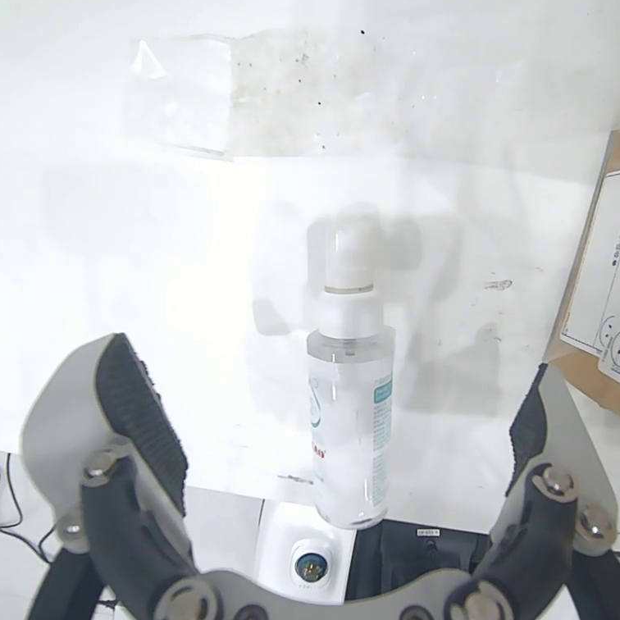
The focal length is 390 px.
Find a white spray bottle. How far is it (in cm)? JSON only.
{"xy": [353, 345], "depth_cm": 16.7}
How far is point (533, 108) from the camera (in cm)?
16.1
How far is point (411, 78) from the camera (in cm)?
15.7
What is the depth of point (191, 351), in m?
0.199
